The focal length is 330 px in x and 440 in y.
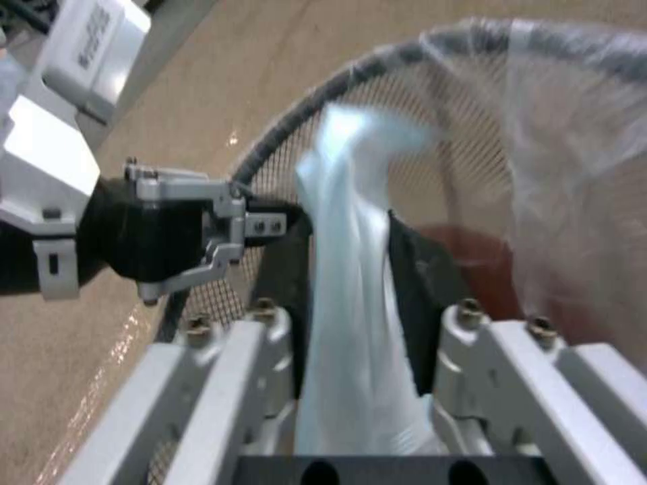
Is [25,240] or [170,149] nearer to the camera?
[25,240]

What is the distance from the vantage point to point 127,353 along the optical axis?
25.90 inches

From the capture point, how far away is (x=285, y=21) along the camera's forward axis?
131.7 centimetres

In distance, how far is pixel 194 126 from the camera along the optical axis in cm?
105.7

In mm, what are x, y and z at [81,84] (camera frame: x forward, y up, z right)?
(139, 51, -104)

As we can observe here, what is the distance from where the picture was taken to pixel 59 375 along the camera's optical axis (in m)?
0.654

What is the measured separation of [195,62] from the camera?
131.4 centimetres

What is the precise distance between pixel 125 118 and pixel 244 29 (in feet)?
1.777

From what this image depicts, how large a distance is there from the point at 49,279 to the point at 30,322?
834 mm

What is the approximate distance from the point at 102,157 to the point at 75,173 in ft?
3.768

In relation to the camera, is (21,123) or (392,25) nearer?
(21,123)

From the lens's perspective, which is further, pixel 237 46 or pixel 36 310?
pixel 237 46

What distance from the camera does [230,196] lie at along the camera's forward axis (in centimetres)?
17.0

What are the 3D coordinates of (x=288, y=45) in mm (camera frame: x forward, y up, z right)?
(1205, 545, -130)

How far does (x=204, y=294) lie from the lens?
0.185m

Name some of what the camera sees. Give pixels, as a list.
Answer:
- pale plastic scrap [354,269]

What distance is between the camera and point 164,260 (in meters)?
0.145

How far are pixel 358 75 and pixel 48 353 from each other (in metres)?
0.819
